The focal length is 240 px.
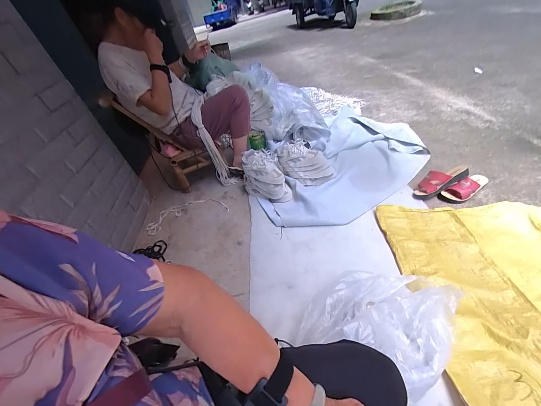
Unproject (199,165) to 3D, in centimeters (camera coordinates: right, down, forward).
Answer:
(-39.5, -21.1, 133.5)

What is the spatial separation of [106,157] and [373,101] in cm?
191.3

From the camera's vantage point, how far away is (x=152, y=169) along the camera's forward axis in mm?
1472

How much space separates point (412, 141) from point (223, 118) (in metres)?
1.110

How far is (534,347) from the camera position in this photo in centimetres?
61.0

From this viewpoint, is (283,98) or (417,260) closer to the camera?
(417,260)

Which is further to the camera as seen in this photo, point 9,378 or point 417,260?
point 417,260

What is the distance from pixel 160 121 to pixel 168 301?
43.59 inches

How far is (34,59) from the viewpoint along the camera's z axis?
2.772 feet

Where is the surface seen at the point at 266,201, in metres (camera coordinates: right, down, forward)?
(-0.022, -0.008, 1.204)

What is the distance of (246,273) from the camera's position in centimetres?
95.7

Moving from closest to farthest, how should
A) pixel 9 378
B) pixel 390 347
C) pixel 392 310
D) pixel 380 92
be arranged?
pixel 9 378
pixel 390 347
pixel 392 310
pixel 380 92

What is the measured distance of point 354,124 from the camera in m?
1.558

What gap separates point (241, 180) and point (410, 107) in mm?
1447

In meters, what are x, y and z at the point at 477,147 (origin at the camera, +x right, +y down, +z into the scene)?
(1.137, -0.307, 1.311)

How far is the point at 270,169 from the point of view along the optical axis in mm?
1139

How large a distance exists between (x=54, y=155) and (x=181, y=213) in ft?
1.837

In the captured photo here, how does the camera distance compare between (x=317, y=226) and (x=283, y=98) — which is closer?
(x=317, y=226)

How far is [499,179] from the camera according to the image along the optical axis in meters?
1.098

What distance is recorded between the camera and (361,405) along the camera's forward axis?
28.0cm

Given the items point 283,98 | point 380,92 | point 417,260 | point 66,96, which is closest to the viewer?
point 417,260

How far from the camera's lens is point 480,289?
740 millimetres

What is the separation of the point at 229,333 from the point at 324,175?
104.3cm
